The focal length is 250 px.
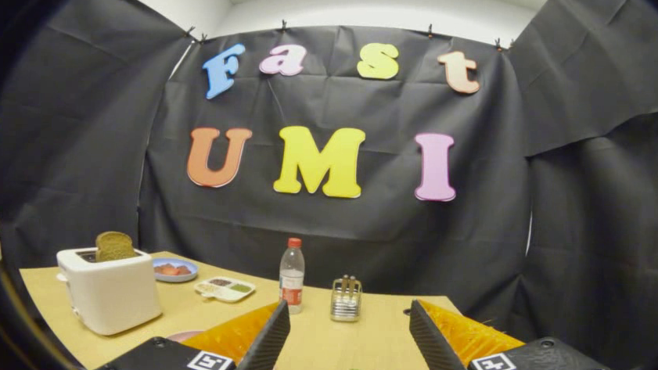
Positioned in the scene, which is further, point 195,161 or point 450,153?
point 195,161

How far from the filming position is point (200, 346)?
0.251 ft

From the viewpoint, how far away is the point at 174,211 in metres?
1.020

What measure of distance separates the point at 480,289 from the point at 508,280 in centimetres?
12.9

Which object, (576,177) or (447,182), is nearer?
(576,177)

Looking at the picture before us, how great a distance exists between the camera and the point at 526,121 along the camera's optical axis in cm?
82.5

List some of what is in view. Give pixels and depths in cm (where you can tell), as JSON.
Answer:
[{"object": "white divided dish", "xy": [225, 288], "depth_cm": 66.4}, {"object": "small metal rack", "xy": [346, 299], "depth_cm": 56.4}, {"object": "brown bread slice", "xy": [114, 246]}, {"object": "red cap", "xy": [296, 243], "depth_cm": 60.6}, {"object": "white toaster", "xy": [109, 290]}]

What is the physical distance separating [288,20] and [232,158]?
3.172 feet

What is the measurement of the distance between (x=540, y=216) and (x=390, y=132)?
0.744 m

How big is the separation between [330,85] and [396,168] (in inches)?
20.59

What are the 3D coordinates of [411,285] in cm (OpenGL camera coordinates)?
(32.2, -46.1, -89.4)

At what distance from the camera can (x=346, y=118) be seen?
1.032 metres

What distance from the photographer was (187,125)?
3.605 feet

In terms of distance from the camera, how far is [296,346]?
0.402 meters

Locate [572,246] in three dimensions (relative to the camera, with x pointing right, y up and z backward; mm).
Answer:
(799, -235, -509)

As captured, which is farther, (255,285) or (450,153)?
(450,153)

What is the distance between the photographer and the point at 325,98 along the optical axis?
3.460 ft

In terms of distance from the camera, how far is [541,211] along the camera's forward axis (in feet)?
2.359
